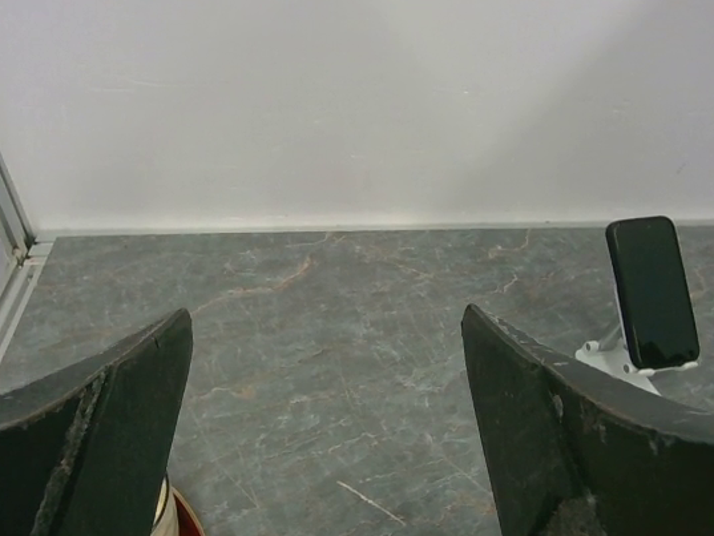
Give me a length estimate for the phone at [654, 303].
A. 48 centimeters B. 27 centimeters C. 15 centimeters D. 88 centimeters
C
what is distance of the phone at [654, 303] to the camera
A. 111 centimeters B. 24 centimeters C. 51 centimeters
C
